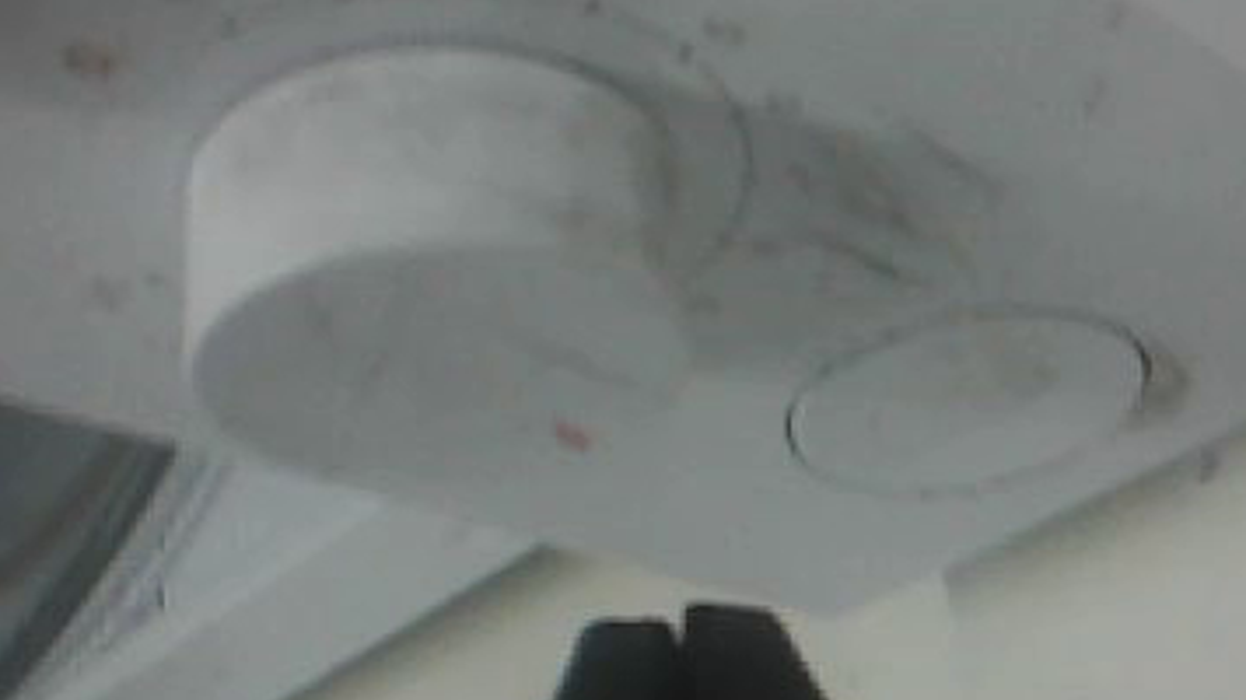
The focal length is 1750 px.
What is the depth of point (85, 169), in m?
0.129
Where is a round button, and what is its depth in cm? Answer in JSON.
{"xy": [967, 400], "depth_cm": 17.2}
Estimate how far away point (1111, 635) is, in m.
0.209
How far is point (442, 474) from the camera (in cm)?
13.9
